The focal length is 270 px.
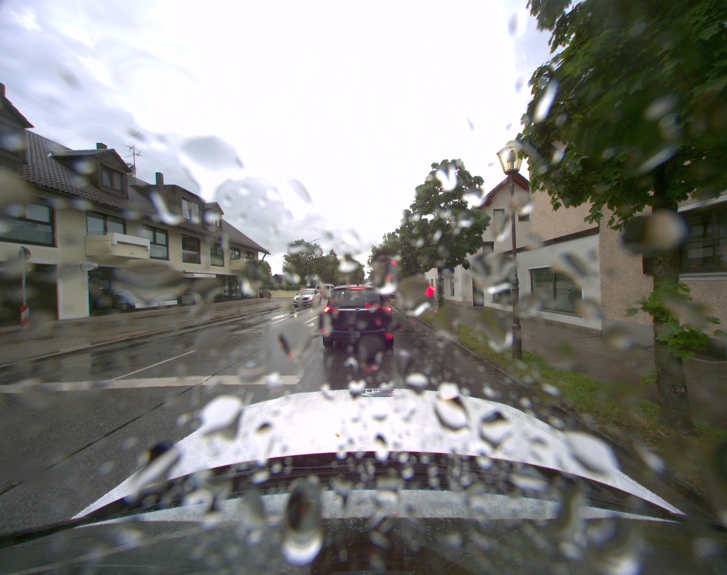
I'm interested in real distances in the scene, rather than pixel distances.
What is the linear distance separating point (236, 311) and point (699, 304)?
72.4 feet

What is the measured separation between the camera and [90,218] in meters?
14.4

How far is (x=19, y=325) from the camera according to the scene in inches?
344

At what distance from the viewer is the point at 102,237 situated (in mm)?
13913

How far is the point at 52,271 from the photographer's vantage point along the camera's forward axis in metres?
13.1

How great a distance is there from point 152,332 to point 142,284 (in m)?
9.73

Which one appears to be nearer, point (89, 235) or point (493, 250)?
point (89, 235)

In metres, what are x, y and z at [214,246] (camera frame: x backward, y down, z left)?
(-25.48, -3.62, 14.39)

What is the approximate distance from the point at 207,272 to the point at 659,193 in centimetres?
2731

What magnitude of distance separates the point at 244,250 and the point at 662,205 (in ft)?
108

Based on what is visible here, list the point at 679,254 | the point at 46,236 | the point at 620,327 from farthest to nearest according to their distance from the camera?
the point at 46,236 > the point at 620,327 > the point at 679,254

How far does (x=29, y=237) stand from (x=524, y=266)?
2139 centimetres

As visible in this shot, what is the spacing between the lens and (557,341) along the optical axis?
693cm

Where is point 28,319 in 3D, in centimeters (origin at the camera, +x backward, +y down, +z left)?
(-892, 109, 1117)

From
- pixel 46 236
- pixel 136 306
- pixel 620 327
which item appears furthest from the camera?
pixel 136 306

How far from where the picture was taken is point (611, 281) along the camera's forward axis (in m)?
7.11

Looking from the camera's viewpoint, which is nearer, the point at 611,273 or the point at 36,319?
the point at 611,273

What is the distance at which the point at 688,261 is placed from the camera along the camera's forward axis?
561cm

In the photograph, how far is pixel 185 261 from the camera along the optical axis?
2143cm

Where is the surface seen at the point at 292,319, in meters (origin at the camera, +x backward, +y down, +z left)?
(-14.03, 1.69, 3.95)

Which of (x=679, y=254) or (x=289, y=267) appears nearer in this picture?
(x=679, y=254)

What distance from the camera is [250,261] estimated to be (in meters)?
28.9

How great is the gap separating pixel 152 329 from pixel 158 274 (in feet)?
31.2
